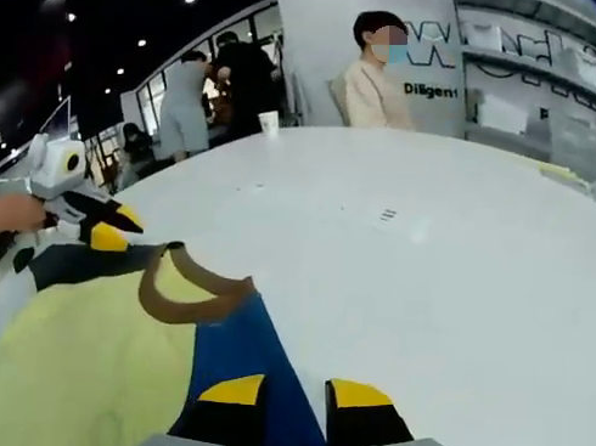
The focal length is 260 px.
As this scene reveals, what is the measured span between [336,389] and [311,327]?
0.07m

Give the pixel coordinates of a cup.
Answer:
[269, 123]

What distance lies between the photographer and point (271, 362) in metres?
0.12

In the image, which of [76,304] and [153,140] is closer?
[76,304]

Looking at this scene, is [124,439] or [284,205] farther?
[284,205]

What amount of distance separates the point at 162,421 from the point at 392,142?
0.67 meters

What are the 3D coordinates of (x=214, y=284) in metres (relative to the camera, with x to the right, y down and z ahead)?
(-0.065, 0.048, 0.190)

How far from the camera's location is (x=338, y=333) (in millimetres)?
144

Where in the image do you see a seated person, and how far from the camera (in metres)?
(377,73), 0.948 metres

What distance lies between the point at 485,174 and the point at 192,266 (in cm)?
47.8

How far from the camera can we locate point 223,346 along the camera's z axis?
13.6cm

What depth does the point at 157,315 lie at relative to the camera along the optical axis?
16.7 centimetres

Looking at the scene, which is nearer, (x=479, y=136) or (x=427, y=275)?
(x=427, y=275)

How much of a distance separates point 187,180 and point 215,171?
0.06 meters

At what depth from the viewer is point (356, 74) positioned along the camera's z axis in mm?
913

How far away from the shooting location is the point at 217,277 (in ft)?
0.65

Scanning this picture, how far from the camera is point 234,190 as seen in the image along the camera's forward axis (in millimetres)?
402

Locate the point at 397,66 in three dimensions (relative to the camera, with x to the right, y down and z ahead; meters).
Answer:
(0.928, -1.506, 1.973)

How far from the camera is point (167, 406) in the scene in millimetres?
99
